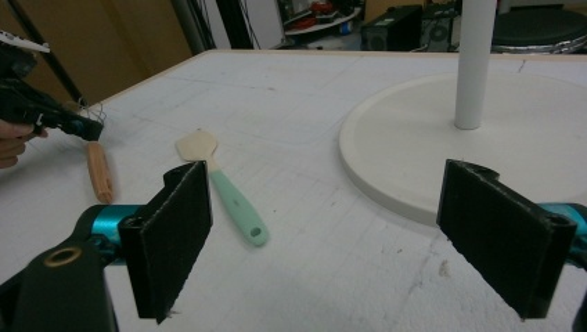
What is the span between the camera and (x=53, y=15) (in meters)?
1.532

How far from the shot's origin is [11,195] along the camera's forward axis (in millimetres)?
349

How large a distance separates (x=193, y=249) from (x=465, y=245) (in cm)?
7.9

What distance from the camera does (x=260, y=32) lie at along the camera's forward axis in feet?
7.975

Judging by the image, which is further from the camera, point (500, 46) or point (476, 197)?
point (500, 46)

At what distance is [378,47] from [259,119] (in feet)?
4.715

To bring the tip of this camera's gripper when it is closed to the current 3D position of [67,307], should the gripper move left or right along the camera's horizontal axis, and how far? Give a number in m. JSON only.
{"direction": "left", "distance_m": 0.043}

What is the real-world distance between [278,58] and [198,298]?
44.4 cm

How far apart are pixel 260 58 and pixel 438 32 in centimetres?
136.9

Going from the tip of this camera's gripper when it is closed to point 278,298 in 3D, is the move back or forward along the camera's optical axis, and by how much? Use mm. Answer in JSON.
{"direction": "forward", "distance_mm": 60}

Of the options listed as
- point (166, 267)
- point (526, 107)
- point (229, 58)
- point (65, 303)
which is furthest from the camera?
point (229, 58)

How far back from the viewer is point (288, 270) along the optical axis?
0.609 ft

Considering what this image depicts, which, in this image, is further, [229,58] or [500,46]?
[500,46]

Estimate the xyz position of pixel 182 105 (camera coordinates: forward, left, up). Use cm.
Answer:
(45.5, 16.9, 9.0)

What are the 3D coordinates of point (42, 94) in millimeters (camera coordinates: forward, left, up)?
(363, 306, 86)

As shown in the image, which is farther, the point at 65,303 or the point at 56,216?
the point at 56,216

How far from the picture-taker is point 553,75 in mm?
293

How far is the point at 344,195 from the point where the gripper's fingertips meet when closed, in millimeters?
118

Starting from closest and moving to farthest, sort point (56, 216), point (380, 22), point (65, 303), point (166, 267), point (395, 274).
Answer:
point (65, 303) < point (166, 267) < point (395, 274) < point (56, 216) < point (380, 22)

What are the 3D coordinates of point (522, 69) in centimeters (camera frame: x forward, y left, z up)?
(31.3, -24.0, 10.0)

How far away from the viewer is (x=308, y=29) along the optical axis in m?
2.694

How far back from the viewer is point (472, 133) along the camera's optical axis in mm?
231

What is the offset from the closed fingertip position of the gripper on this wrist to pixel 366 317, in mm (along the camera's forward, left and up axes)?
(40, -28, -71)

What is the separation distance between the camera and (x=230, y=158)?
0.304 m

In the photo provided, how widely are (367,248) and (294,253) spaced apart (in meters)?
0.046

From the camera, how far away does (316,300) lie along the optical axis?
0.166 meters
